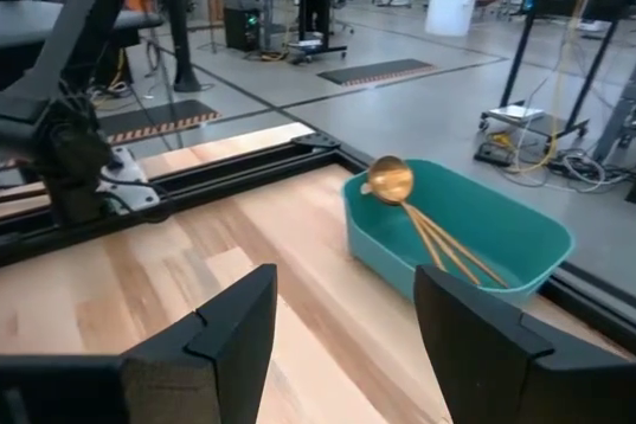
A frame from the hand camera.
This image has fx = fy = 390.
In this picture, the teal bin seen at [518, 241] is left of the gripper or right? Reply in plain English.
Measured against the claw, the teal bin seen at [518, 241] lies right.
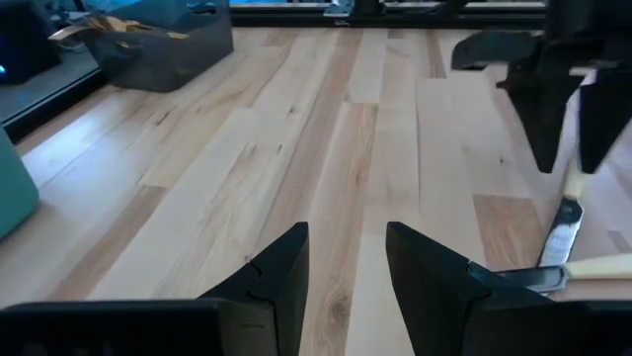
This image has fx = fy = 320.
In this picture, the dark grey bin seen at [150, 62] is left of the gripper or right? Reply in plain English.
Measured against the claw, the dark grey bin seen at [150, 62] lies left.
